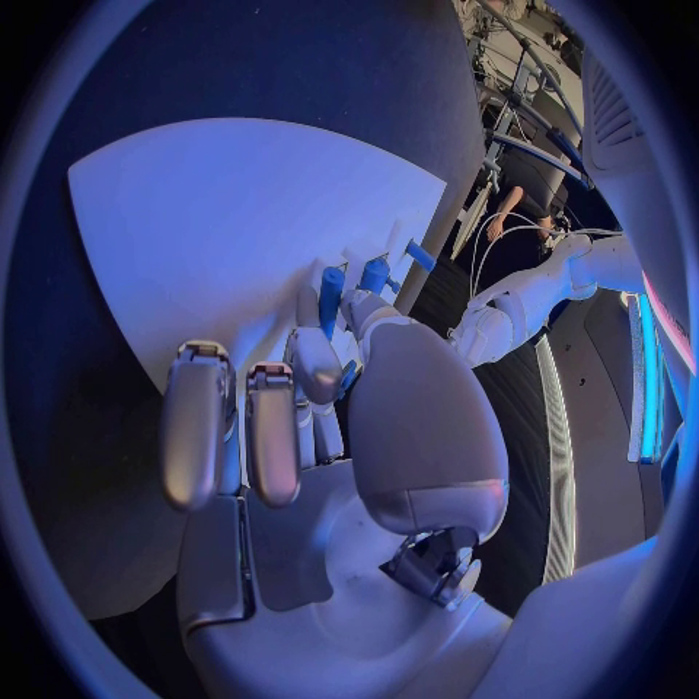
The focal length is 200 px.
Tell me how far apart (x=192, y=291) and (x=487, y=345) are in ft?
1.308

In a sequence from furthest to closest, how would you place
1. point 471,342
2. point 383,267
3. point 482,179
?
1. point 482,179
2. point 471,342
3. point 383,267

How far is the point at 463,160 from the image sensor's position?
276 millimetres

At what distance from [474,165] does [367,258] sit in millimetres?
505

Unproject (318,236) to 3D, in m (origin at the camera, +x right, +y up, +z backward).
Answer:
(-0.017, 0.057, -0.117)

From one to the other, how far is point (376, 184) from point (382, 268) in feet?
0.184

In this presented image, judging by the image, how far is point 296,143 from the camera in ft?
0.224

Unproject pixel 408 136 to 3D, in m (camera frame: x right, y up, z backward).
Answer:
(0.054, 0.145, -0.124)

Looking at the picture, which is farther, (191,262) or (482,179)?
(482,179)

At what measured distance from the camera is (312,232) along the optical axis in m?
0.110

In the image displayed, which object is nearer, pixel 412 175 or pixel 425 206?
pixel 412 175

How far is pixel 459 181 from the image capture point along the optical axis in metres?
0.329

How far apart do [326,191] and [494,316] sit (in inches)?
13.45

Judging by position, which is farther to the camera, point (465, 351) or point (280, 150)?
point (465, 351)

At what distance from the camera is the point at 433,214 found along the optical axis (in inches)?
11.44

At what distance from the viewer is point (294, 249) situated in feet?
0.352

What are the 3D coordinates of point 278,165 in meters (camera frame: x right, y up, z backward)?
(-0.029, 0.064, -0.069)

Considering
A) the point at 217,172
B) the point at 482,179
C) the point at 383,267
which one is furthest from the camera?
the point at 482,179

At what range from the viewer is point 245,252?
0.268ft

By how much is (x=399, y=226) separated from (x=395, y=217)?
22mm

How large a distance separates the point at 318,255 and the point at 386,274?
63 mm

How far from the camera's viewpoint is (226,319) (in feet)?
0.305

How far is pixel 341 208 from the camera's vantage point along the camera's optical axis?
0.388 feet
